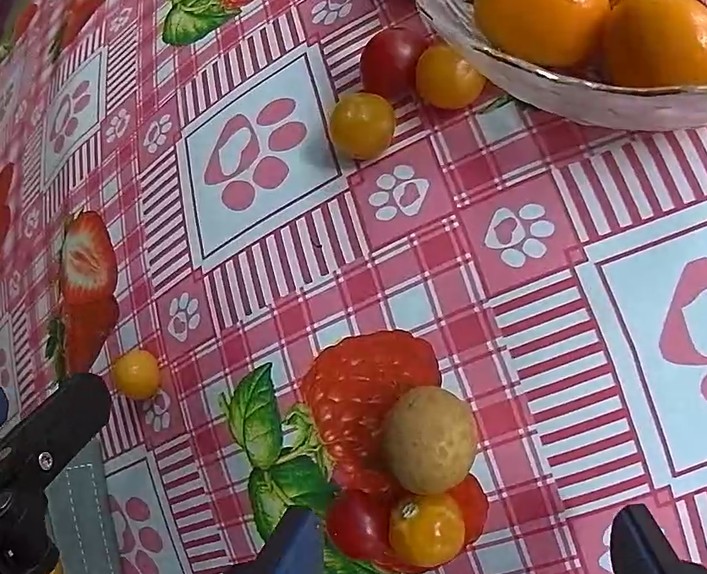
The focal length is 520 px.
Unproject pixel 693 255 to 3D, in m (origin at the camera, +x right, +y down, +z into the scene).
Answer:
(0.090, -0.012, 0.119)

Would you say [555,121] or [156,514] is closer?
[555,121]

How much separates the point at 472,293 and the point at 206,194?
0.12m

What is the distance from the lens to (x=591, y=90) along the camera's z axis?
0.09 m

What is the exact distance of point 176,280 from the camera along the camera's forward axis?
209mm

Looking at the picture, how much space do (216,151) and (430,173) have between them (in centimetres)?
9.7

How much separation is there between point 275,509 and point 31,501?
8.7 cm

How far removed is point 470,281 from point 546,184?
3.6 centimetres

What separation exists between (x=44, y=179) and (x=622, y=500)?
0.35 metres

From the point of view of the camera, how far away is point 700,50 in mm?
95

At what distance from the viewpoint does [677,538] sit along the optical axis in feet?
0.35

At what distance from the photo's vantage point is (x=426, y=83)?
14.8 cm

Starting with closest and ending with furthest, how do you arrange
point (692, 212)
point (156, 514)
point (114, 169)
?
point (692, 212)
point (156, 514)
point (114, 169)

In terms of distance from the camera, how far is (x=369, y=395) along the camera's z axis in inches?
6.26

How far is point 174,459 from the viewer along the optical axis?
199mm

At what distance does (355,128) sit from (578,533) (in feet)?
0.45

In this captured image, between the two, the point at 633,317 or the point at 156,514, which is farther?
the point at 156,514

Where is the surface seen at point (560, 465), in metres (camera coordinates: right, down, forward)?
(0.056, 0.048, 0.127)

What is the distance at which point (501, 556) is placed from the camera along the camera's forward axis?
13.1 cm

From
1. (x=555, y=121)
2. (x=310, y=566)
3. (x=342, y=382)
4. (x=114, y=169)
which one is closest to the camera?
(x=310, y=566)

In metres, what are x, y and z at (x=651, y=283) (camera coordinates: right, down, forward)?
(0.079, -0.003, 0.123)

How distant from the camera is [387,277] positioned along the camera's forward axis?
16.1 centimetres

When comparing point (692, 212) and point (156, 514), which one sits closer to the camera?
point (692, 212)
